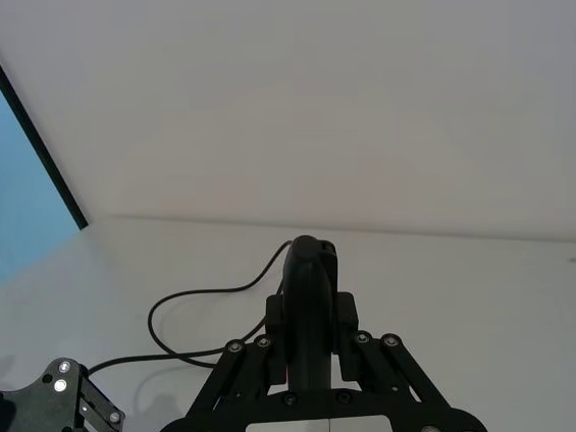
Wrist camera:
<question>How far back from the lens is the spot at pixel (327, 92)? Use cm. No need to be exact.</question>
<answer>47 centimeters</answer>
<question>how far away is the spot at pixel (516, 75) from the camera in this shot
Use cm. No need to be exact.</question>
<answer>39 centimeters</answer>
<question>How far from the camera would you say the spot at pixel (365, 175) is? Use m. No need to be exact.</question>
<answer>0.52 meters</answer>
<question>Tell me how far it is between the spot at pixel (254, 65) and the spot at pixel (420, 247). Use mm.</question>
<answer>301 millimeters</answer>
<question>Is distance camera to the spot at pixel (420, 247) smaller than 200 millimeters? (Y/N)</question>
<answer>N</answer>
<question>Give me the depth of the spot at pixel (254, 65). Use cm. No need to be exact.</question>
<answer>49 centimeters</answer>
